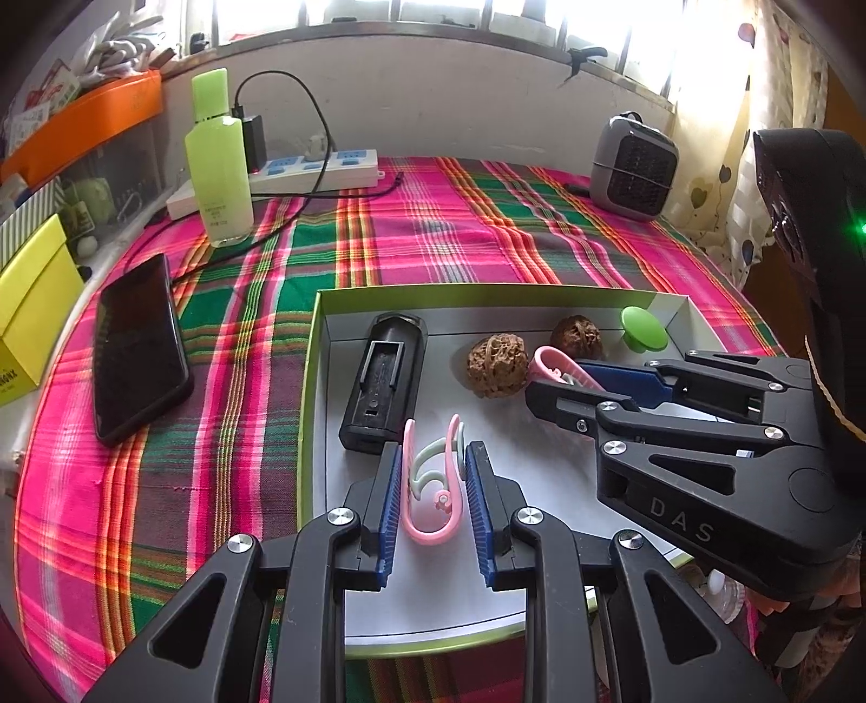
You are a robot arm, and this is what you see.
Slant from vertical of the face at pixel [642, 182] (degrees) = 7 degrees
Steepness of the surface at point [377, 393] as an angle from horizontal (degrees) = 0 degrees
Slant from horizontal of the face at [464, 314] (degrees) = 84 degrees
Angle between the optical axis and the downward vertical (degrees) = 41 degrees
